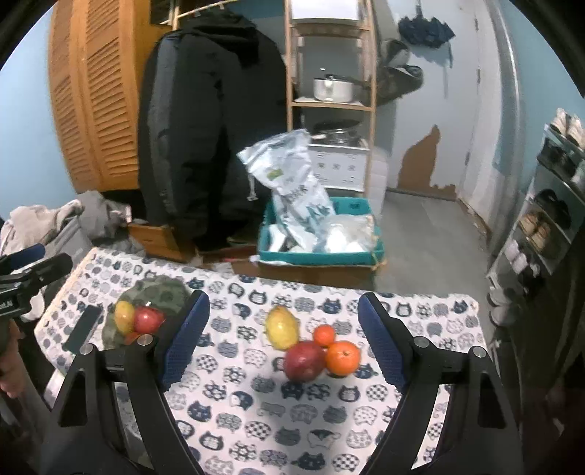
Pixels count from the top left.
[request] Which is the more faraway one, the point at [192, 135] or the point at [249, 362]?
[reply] The point at [192, 135].
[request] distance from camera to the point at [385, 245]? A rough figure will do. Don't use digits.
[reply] One hundred thirteen centimetres.
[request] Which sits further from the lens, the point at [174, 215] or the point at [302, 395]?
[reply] The point at [174, 215].
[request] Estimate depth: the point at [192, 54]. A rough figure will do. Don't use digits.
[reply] Forty-six centimetres.
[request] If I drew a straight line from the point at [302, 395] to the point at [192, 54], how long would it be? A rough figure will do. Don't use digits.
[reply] Eighty-six centimetres.
